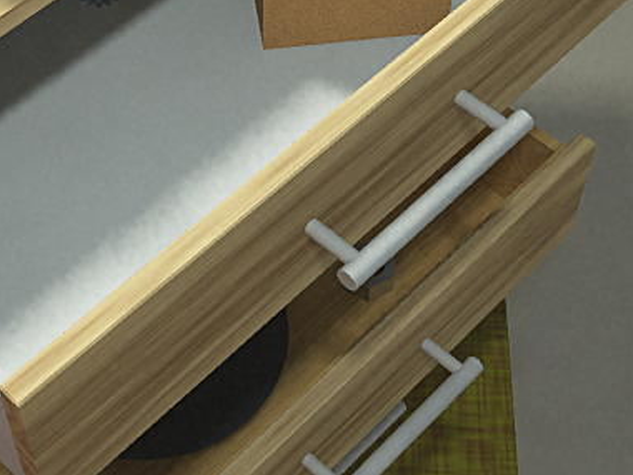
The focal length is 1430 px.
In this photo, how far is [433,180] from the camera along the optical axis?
38.09 inches

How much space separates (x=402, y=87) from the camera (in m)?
0.606

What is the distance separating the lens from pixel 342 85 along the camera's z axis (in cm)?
72.5

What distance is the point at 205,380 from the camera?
0.872m

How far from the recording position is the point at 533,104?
100.45 inches

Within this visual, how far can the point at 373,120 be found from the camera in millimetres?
604

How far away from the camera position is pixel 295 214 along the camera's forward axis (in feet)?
1.966

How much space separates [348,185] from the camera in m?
0.625

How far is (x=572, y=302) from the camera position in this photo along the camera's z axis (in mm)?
2317

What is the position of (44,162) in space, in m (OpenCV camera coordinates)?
(-0.133, -0.036, 0.692)
